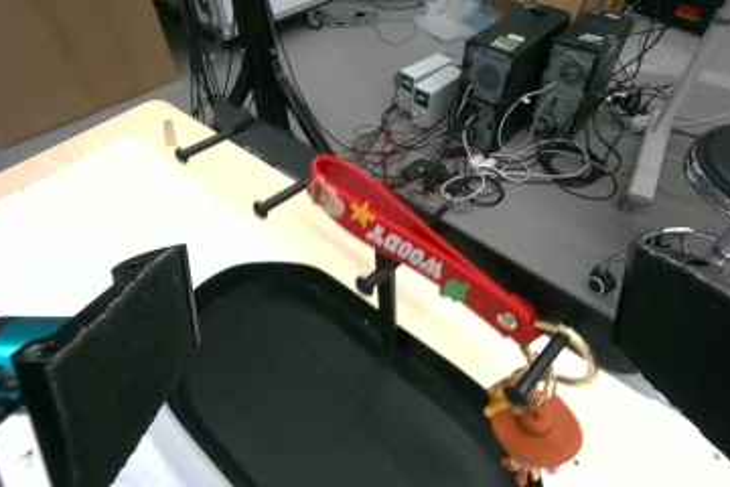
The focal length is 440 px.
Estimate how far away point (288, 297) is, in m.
0.388
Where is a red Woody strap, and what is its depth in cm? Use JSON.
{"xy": [355, 199], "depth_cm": 17.3}
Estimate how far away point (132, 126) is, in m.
0.605
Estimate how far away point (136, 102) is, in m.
1.764
